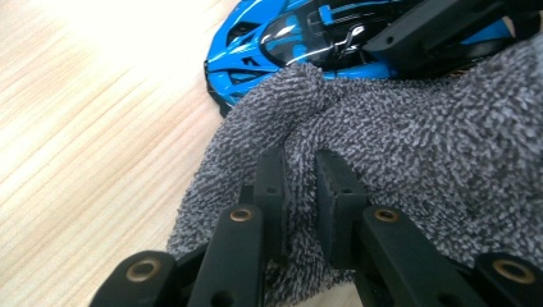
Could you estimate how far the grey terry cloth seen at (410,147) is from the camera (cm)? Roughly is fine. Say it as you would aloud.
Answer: eight centimetres
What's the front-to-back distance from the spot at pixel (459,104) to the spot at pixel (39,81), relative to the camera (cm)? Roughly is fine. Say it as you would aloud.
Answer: ten centimetres
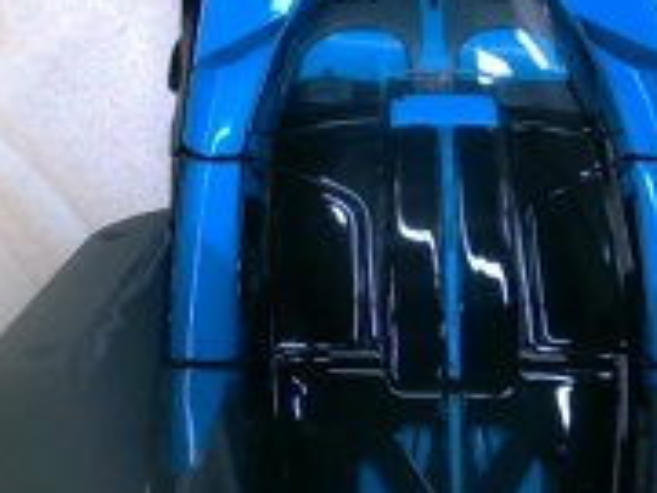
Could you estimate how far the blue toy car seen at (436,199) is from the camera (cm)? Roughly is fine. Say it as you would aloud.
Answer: seven centimetres
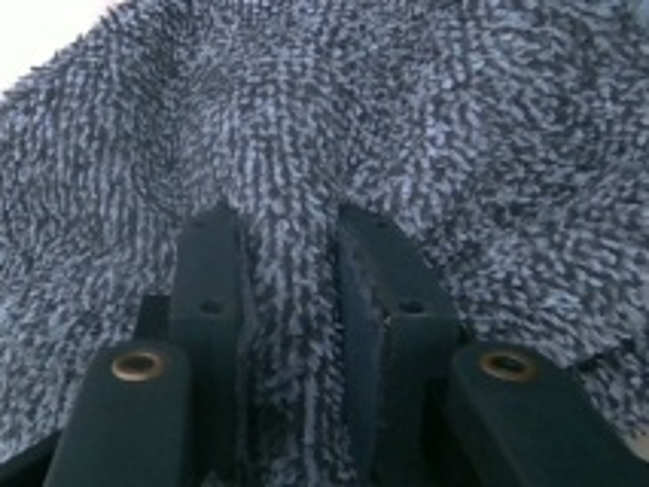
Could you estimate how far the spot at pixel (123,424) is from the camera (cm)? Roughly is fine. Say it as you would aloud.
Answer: six centimetres
